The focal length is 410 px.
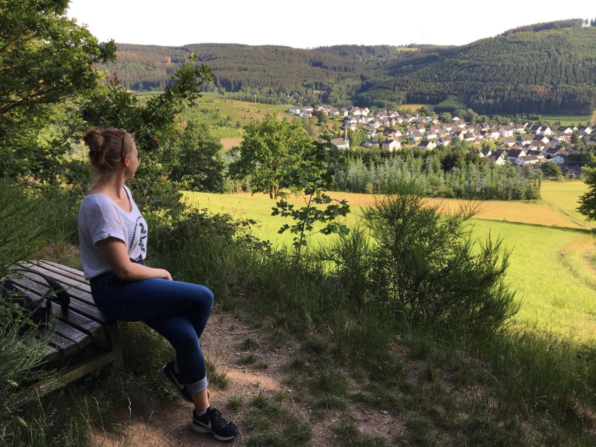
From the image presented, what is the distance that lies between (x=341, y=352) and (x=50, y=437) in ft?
6.89

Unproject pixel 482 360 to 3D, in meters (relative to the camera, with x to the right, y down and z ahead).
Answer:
(1.65, 1.23, 3.64)

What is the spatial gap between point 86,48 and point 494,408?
21.7ft

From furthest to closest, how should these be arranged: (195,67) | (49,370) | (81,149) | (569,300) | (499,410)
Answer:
(569,300) > (81,149) > (195,67) > (499,410) > (49,370)

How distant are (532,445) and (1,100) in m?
6.81

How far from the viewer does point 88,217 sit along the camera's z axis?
216 cm

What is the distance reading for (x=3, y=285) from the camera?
2.13 metres

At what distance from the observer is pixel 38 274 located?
3061mm

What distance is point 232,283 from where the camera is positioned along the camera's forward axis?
14.6 ft

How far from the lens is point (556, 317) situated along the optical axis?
14.5 meters

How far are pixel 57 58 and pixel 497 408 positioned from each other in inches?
242

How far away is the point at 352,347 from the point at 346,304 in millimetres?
852

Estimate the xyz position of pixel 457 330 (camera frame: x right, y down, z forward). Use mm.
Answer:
(1658, 1106, 4215)

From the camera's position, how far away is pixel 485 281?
456 cm

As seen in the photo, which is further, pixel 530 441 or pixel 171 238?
pixel 171 238

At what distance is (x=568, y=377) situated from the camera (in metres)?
3.22

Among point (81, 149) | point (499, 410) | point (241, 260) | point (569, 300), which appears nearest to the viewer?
point (499, 410)

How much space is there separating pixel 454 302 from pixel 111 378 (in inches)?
141

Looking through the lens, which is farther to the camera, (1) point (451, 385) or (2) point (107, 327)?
(1) point (451, 385)

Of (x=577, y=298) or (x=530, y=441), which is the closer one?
(x=530, y=441)

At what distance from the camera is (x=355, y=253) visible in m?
4.79

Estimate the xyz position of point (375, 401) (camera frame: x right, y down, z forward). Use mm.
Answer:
(548, 1251, 2861)

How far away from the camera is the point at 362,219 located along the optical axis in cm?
535
